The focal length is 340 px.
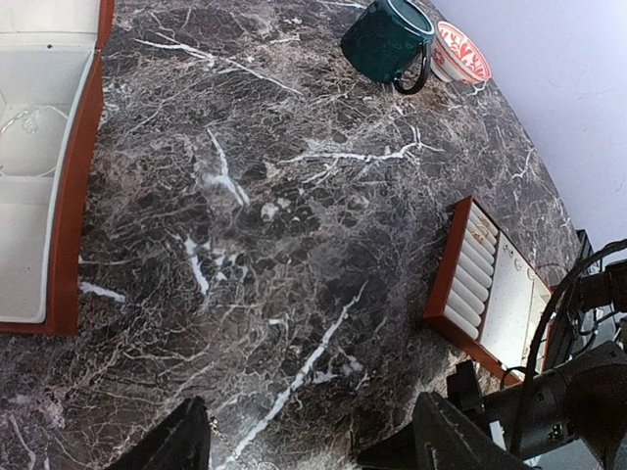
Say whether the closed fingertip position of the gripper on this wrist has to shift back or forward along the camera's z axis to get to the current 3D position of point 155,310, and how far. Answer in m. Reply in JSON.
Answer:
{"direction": "forward", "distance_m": 0.104}

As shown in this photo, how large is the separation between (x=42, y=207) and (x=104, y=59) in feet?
0.473

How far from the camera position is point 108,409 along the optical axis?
0.534ft

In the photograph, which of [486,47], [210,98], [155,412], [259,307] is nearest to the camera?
[155,412]

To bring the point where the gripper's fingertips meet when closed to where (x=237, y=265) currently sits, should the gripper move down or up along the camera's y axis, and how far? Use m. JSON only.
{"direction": "up", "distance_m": 0.034}

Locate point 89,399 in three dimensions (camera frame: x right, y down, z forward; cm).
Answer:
(-13.2, 9.9, 16.0)

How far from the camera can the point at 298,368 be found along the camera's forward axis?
226 millimetres

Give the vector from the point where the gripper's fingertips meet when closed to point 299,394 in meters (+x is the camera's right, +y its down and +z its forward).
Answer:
(-0.007, 0.058, 0.128)

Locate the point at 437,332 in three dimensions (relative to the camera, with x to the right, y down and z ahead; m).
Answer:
(0.125, 0.091, 0.293)

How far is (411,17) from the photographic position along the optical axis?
1.020 feet

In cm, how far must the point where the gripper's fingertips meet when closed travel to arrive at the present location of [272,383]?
13.4

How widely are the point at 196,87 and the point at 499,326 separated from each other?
37.2 centimetres

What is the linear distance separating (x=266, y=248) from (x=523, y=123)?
0.698 meters

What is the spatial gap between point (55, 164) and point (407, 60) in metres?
0.359

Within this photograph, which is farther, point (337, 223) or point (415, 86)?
point (415, 86)

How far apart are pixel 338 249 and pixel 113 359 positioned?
0.187 m

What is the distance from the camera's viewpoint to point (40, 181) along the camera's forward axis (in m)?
0.151

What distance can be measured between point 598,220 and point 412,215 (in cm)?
60.4

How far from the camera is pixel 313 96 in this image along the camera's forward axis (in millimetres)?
315

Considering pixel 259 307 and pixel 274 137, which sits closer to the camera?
pixel 259 307

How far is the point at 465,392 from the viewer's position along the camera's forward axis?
17.5 centimetres

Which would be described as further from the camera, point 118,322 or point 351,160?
point 351,160

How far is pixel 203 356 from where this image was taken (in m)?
0.201

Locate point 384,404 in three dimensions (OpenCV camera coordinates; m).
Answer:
(0.065, 0.137, 0.246)

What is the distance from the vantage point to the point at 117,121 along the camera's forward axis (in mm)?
219

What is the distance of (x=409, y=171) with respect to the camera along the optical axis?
342mm

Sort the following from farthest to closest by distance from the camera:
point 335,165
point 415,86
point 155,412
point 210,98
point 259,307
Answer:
point 415,86 > point 335,165 > point 210,98 > point 259,307 > point 155,412
